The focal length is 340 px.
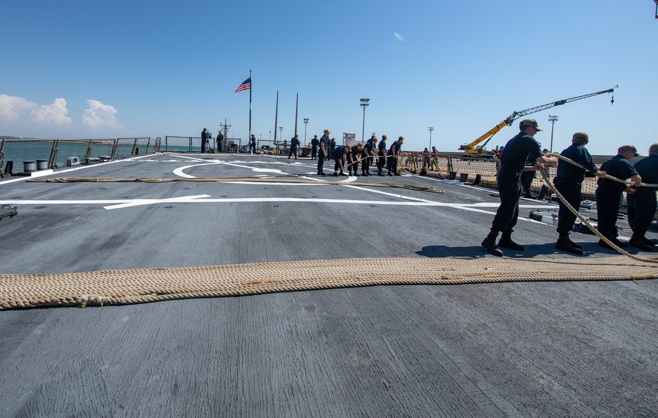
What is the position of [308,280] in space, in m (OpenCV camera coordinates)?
(-0.19, 0.67, 3.20)

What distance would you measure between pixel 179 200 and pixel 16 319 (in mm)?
4834

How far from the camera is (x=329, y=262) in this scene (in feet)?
12.4

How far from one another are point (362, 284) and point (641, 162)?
5.55 m

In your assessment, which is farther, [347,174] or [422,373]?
[347,174]

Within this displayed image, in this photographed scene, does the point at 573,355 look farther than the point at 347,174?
No

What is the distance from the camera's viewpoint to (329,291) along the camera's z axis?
3.07 meters

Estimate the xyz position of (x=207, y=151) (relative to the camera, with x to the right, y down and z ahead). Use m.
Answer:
(-10.61, -5.00, 30.14)

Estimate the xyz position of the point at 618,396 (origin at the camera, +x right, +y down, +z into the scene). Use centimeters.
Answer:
(160, 103, 190)

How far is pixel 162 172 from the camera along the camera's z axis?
12367 mm

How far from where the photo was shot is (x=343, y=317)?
2623mm

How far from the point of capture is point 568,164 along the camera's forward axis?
507 centimetres

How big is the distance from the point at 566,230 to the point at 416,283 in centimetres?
317

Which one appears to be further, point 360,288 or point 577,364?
point 360,288

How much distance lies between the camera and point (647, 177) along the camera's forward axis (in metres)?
5.43

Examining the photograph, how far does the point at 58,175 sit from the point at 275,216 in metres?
8.64

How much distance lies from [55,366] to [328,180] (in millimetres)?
10439

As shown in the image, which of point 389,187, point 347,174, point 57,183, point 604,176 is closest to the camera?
point 604,176

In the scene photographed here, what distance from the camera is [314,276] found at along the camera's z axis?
329 centimetres

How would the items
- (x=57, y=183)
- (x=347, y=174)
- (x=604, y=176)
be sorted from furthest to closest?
(x=347, y=174)
(x=57, y=183)
(x=604, y=176)

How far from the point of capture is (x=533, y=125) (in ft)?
15.0

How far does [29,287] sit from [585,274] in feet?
17.7

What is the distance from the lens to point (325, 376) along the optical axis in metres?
1.96
